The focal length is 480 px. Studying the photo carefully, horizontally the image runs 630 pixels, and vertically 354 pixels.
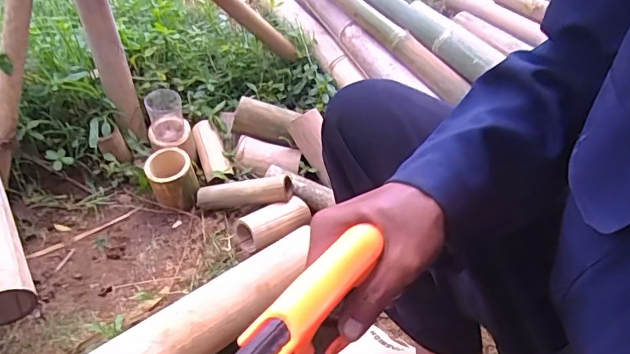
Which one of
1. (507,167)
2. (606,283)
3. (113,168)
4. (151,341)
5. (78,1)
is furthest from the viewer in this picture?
(113,168)

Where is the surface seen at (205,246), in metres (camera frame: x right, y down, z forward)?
(-0.189, 0.121, 0.828)

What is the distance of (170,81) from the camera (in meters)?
1.027

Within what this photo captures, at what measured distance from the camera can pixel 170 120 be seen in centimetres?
90.5

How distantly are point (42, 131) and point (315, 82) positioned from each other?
0.552 meters

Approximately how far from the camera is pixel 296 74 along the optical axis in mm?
1053

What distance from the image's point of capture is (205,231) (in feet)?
2.791

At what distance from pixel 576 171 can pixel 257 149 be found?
704 mm

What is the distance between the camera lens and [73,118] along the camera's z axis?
1.005 metres

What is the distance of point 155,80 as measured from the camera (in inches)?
38.52

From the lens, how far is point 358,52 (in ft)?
3.302

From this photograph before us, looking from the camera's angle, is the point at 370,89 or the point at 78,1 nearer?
the point at 370,89

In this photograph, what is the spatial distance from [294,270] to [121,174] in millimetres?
424

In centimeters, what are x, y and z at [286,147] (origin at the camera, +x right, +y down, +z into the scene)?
(-5.7, -5.8, 94.2)

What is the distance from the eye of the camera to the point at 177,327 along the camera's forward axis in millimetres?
612

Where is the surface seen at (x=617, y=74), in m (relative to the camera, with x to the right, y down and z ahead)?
(0.165, -0.056, 0.260)

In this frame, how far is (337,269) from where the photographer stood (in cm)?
29.6

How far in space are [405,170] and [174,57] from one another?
0.878 metres

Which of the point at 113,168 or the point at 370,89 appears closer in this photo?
the point at 370,89

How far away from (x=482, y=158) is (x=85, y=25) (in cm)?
77.6

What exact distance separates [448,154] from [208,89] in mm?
777

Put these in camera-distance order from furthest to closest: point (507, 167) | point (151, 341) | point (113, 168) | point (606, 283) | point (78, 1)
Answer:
point (113, 168)
point (78, 1)
point (151, 341)
point (507, 167)
point (606, 283)

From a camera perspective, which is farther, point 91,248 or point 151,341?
point 91,248
